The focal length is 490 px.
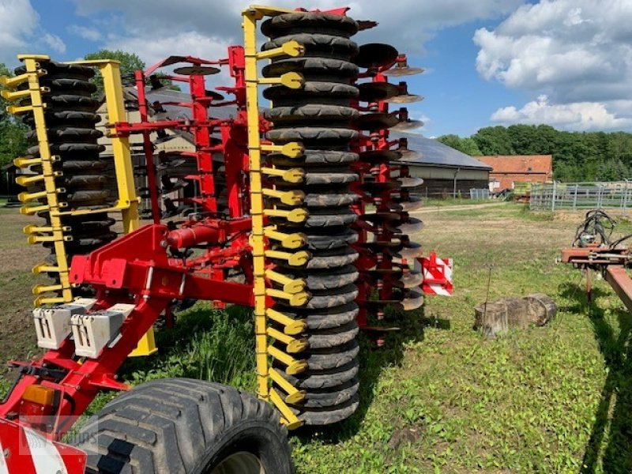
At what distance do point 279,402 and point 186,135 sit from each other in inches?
590

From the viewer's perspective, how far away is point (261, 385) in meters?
3.37

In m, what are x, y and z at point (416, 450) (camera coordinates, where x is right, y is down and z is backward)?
(0.71, 1.51, -3.44)

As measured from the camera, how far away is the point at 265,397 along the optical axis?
3371 mm

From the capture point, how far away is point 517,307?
19.1 feet

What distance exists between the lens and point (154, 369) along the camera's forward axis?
4.70 meters

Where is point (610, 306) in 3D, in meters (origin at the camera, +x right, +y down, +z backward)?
(4.03, 0.95, -6.66)

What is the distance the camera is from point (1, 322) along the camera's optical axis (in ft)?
21.2

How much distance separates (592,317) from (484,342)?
6.12 ft

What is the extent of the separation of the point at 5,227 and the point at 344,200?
72.1ft

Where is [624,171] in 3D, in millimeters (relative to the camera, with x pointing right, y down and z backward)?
(39580, -8362, -62344)

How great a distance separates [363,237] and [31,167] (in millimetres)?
3323

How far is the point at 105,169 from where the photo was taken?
16.4ft

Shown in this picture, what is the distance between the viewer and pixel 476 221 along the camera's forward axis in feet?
71.5

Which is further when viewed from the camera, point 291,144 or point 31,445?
point 291,144

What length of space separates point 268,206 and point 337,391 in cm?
154

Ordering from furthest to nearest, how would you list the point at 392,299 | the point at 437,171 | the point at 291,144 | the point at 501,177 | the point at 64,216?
the point at 501,177
the point at 437,171
the point at 392,299
the point at 64,216
the point at 291,144

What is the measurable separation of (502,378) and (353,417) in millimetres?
1561

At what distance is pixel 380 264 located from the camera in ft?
16.6

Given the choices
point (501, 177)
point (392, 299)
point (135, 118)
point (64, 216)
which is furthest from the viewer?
point (501, 177)

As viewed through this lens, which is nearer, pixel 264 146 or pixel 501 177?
pixel 264 146

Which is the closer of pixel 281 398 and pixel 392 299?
pixel 281 398

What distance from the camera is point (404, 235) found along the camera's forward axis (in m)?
5.07
